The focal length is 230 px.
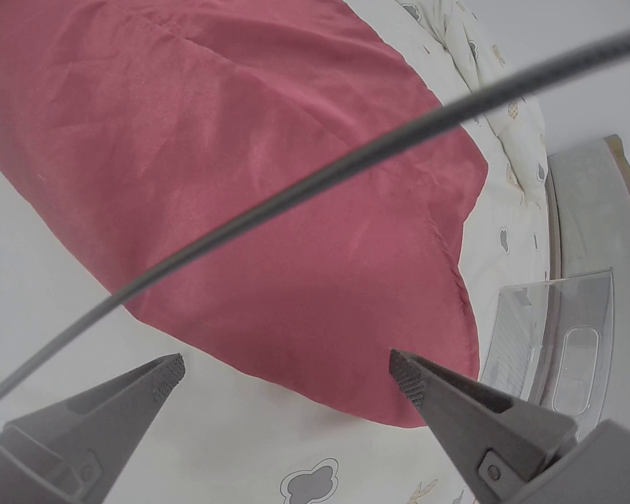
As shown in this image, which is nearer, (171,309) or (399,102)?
(171,309)

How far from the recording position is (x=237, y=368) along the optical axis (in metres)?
0.101

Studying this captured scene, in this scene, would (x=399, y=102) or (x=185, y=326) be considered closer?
(x=185, y=326)

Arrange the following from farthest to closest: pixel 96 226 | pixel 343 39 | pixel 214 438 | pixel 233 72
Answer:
pixel 343 39
pixel 233 72
pixel 214 438
pixel 96 226

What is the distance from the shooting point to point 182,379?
8.9cm

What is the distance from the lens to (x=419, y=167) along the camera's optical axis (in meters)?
0.192

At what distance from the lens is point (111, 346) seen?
7.6 cm

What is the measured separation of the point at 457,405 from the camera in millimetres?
56

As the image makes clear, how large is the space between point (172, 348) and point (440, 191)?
223 mm

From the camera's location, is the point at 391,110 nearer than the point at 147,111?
No

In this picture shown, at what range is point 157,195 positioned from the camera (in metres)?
0.086

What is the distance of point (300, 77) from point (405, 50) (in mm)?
226

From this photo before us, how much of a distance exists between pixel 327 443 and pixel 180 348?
0.361 feet

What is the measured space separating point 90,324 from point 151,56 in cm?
14.9

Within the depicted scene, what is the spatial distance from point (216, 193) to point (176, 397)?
10.0cm

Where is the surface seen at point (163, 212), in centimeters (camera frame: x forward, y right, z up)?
(8.6, -6.5, 1.7)

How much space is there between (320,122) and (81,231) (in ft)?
0.475

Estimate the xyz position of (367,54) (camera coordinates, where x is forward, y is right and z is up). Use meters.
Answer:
(0.184, 0.057, 0.194)

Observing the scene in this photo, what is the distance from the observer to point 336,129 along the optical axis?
14.5 centimetres

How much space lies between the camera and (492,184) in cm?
29.8

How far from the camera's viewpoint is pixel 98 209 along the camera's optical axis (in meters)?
0.071

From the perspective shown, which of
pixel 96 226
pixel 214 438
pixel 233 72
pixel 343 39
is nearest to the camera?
pixel 96 226

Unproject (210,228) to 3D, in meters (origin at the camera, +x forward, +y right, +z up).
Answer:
(0.096, -0.046, 0.010)
